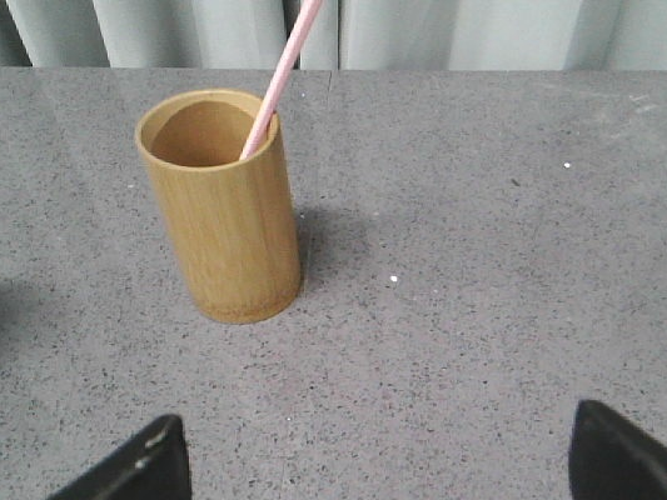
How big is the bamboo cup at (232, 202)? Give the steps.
Real span ≈ 14.5 cm
Endpoints: (194, 92), (272, 315)
Span in the image = √((272 − 194)² + (315 − 92)²) = 236 px
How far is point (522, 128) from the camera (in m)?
0.57
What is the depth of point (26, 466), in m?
0.34
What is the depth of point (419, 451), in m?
0.35
